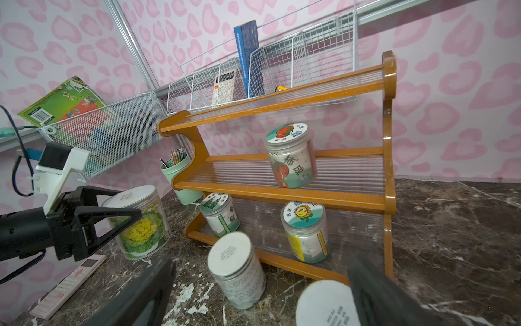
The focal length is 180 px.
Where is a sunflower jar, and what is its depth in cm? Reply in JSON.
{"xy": [305, 231], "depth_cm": 31.9}
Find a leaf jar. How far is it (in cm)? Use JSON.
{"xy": [220, 215], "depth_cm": 45.4}
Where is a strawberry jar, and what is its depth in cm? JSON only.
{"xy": [292, 158], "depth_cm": 30.1}
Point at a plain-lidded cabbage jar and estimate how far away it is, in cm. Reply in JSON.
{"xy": [144, 228], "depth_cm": 31.3}
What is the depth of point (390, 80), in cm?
20.0
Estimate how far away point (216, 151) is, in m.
0.861
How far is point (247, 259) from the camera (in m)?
0.309
